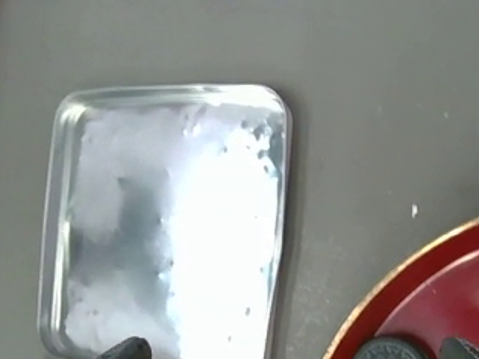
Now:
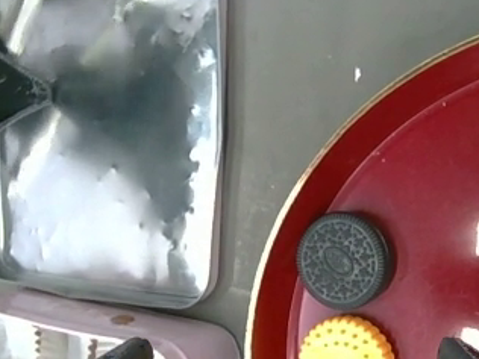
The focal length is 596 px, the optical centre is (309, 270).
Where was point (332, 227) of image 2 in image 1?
[384, 350]
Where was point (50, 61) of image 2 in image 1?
[119, 160]
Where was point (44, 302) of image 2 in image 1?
out of view
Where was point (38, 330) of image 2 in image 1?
out of view
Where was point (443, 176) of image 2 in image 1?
out of view
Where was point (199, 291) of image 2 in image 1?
out of view
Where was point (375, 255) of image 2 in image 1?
out of view
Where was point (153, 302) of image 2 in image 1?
out of view
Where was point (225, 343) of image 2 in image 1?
out of view
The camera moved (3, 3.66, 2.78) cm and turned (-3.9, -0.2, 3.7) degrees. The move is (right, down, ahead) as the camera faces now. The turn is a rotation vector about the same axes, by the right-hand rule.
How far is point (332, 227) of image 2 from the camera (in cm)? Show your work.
In image 1: (384, 350)
Lens distortion: small
Corrected for the turn = (384, 350) rotated by (3.9, 0.2, -3.7) degrees = (389, 304)
Disparity in y = 304 − 227 = 77 px
Pixels from centre = 304 − 270 = 34 px
Depth = (focal length × move down − pixels from centre × move ahead) ÷ disparity = (596 × 3.66 − 34 × 2.78) ÷ 77 = (2181.36 − 94.52) ÷ 77 = 2086.84 ÷ 77 = 27.1 cm
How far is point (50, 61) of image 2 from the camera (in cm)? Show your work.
In image 1: (119, 160)
Lens distortion: small
Corrected for the turn = (119, 160) rotated by (3.9, 0.2, -3.7) degrees = (110, 130)
Disparity in y = 130 − 61 = 69 px
Pixels from centre = 130 − 270 = -140 px
Depth = (focal length × move down − pixels from centre × move ahead) ÷ disparity = (596 × 3.66 − (-140) × 2.78) ÷ 69 = (2181.36 − (-389.2)) ÷ 69 = 2570.56 ÷ 69 = 37.3 cm
